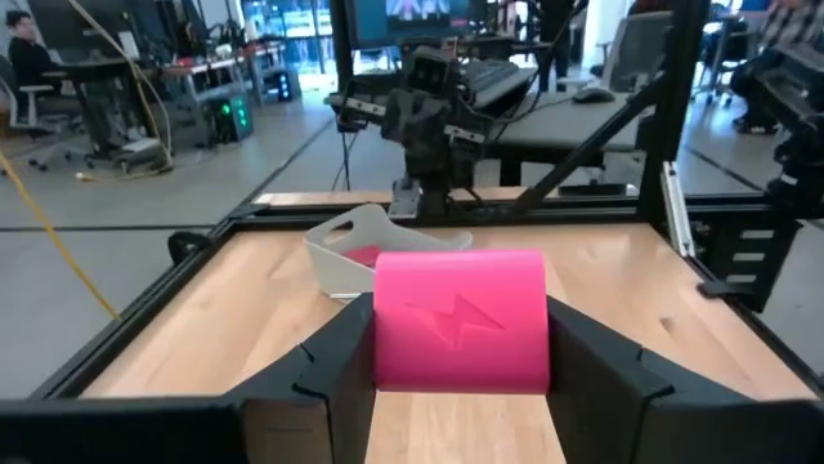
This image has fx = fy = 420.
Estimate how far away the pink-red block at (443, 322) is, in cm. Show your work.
Actual size ≈ 3.7 cm
Opposite edges: (376, 322), (547, 322)
Size in pixels = 547 − 376 = 171 px
Depth = focal length × actual size / size in pixels = 420 × 3.7 / 171 = 9.1 cm
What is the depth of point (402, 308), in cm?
9.2
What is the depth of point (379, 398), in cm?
41.4
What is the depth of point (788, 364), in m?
0.423
